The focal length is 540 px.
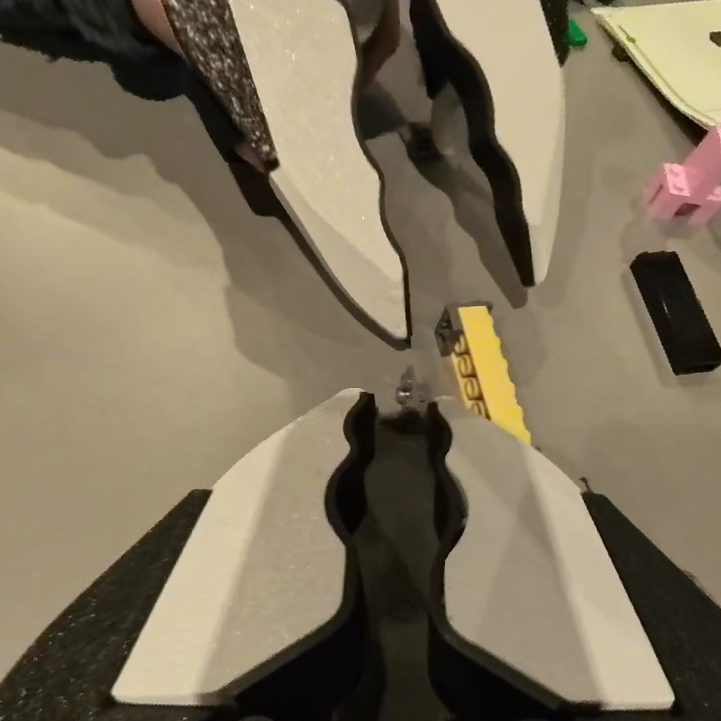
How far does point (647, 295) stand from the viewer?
201mm

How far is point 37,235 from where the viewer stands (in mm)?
186

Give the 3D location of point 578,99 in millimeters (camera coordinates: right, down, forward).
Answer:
(101, -113, 258)

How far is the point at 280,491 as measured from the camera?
0.093 m

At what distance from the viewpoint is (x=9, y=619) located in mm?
128

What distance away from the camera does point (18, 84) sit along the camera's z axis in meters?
0.218

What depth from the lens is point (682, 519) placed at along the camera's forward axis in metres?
0.159

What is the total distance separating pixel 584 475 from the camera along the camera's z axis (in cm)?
16.4

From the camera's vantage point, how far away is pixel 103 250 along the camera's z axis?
186 millimetres

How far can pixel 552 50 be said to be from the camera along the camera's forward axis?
153 millimetres
